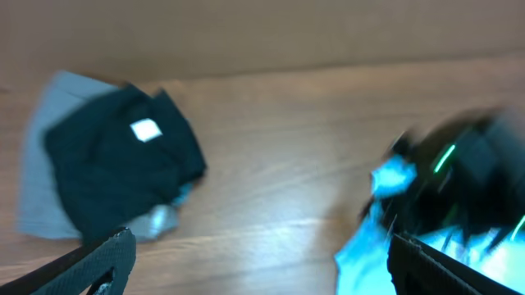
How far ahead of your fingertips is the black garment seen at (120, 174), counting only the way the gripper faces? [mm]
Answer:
272mm.
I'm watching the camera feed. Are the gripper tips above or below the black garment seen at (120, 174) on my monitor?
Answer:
Below.
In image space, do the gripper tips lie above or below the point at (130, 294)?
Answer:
Above.
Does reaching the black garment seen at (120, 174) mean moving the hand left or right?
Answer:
Left.
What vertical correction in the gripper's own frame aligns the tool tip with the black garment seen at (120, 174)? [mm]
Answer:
Down 141mm.
